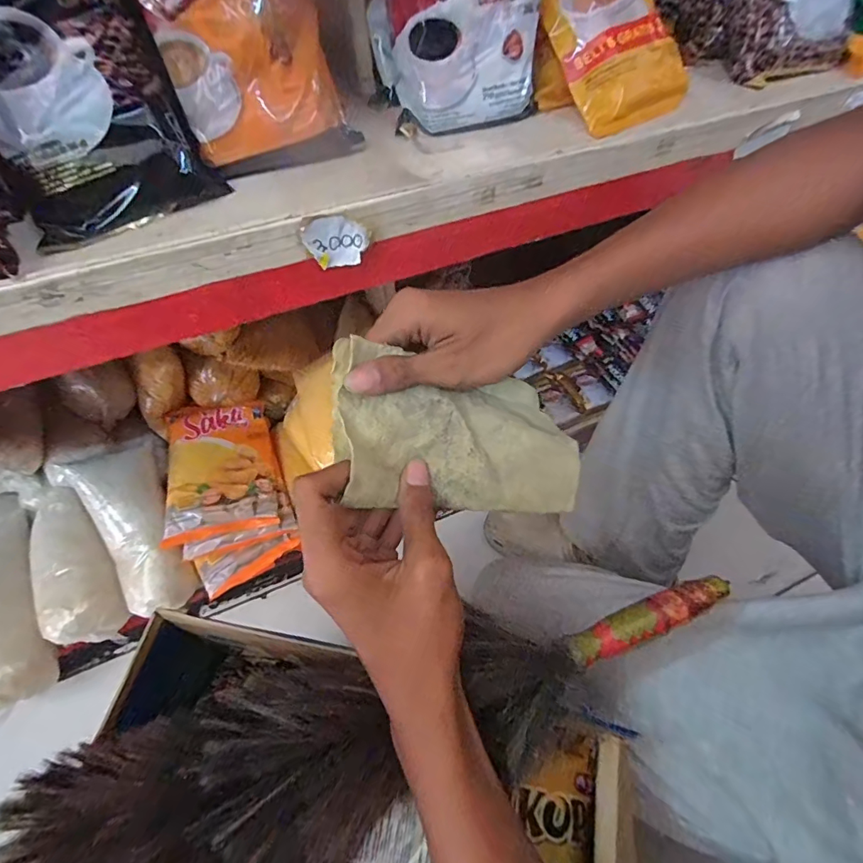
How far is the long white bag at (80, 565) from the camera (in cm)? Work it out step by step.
Opposite edges: (65, 487), (87, 643)
Physical span ≈ 18.8 cm
Span in pixels = √((87 − 65)² + (643 − 487)²) = 158 px
Focal length ≈ 460 px
Distance = focal length × physical span / span in pixels = 460 × 18.8 / 158 = 54.7 cm
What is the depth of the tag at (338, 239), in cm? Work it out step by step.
Opposite edges: (300, 241), (370, 241)
Physical span ≈ 4.7 cm
Span in pixels = 370 − 300 = 70 px
Distance = focal length × physical span / span in pixels = 460 × 4.7 / 70 = 30.9 cm
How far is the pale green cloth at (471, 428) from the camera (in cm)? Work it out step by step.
Opposite edges: (333, 446), (578, 446)
Physical span ≈ 14.6 cm
Span in pixels = 578 − 333 = 245 px
Distance = focal length × physical span / span in pixels = 460 × 14.6 / 245 = 27.4 cm
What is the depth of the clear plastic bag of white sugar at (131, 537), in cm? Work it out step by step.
Opposite edges: (102, 451), (152, 615)
Physical span ≈ 21.1 cm
Span in pixels = √((152 − 102)² + (615 − 451)²) = 171 px
Distance = focal length × physical span / span in pixels = 460 × 21.1 / 171 = 56.8 cm
